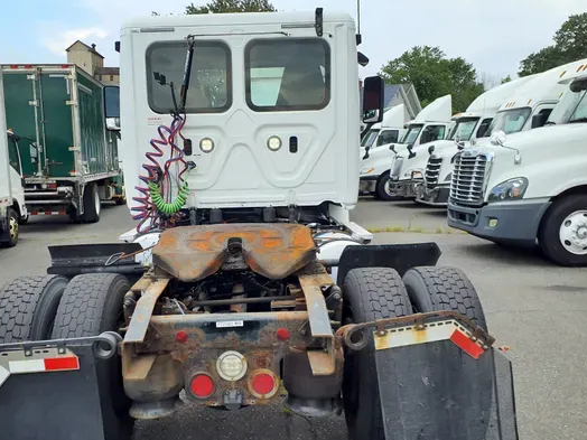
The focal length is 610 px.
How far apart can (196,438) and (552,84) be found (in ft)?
37.6

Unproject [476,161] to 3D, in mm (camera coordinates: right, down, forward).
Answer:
(2763, -878, 9416)

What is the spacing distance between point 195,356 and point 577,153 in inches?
292

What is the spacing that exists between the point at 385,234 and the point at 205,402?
381 inches

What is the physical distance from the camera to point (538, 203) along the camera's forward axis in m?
8.59

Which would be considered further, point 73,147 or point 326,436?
point 73,147

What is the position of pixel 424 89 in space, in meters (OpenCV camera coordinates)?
(14.88, -14.98, 71.18)

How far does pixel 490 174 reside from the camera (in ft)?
29.5

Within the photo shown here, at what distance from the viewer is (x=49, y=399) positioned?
277 cm

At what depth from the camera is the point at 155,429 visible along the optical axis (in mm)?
3761

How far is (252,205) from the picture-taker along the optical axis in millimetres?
5701

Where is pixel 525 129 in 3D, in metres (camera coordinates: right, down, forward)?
(4.12, -1.61, 11.13)

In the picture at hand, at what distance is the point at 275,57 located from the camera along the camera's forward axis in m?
5.57

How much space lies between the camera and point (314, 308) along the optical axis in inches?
115

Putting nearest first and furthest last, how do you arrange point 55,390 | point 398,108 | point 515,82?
point 55,390
point 515,82
point 398,108

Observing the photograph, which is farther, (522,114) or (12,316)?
(522,114)

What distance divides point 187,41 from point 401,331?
146 inches

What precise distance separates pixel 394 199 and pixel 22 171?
1174 centimetres

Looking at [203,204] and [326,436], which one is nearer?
[326,436]

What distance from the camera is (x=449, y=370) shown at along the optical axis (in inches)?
112

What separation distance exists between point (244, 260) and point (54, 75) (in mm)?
12027

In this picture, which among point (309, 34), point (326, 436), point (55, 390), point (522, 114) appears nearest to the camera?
point (55, 390)

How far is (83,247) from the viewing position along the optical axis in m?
4.26
